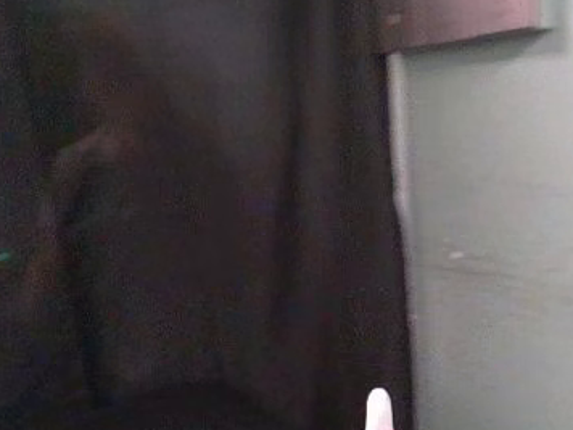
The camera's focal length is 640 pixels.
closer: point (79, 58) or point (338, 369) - Point (79, 58)
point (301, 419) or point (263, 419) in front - Point (263, 419)
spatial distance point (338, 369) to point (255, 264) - 22.2 centimeters
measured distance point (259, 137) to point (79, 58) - 25.7 centimeters
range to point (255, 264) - 96.9 centimeters
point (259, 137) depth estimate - 93.6 centimeters
